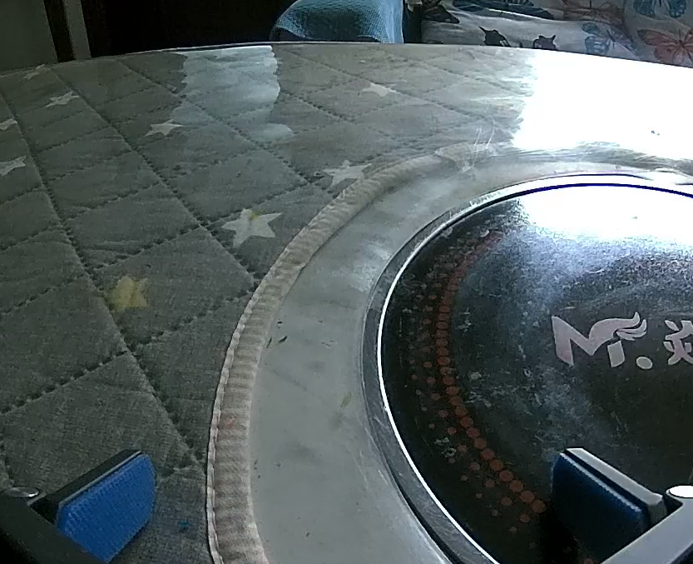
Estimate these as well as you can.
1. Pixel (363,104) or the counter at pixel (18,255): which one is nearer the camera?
The counter at pixel (18,255)
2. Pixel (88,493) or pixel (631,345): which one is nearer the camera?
Pixel (88,493)
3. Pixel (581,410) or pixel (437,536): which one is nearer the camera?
Pixel (437,536)
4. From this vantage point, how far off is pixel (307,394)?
Around 19 cm
